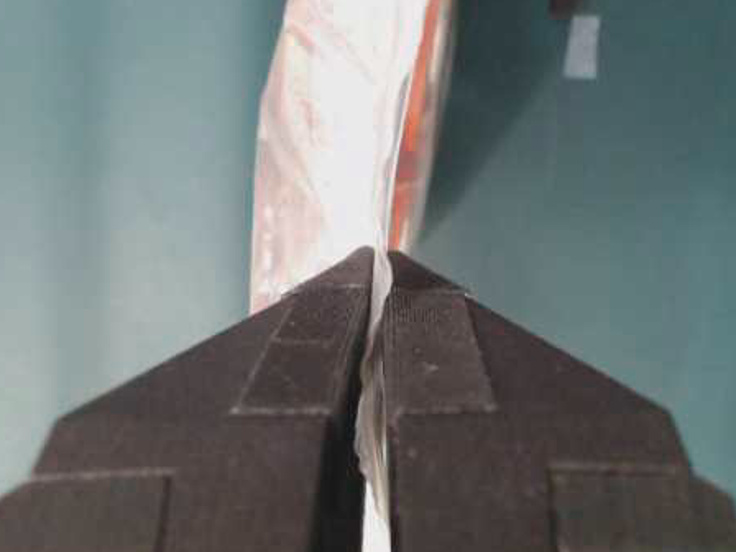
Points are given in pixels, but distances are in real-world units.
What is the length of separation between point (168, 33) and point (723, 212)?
174 mm

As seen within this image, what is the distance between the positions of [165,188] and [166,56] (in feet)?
0.135

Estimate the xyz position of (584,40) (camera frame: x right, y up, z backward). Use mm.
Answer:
(62, 67, -303)

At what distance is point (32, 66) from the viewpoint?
1.059 ft

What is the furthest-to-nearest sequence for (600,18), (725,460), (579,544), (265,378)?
(725,460) > (600,18) > (265,378) > (579,544)

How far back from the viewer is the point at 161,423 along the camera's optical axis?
0.296 feet

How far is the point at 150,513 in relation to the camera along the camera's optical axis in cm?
8.0

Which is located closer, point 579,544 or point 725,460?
point 579,544

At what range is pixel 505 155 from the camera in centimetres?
31.8

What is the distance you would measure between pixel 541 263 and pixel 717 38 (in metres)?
0.084

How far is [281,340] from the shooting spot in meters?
0.112

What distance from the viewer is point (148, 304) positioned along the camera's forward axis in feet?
1.147

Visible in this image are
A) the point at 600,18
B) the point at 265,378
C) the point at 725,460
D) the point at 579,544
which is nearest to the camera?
the point at 579,544

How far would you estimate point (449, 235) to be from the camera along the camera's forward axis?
330mm

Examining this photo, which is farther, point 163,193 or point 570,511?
point 163,193

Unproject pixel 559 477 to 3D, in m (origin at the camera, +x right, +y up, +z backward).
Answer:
(0.014, -0.015, -0.080)

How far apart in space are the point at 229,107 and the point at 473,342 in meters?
0.226

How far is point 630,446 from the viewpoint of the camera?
83mm

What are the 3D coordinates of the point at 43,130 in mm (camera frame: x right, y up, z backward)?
(-100, 45, -330)

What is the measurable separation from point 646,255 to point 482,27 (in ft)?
0.284

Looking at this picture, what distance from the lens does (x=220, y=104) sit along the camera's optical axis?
321mm

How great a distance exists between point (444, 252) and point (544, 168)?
0.133 ft

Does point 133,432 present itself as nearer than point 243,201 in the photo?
Yes
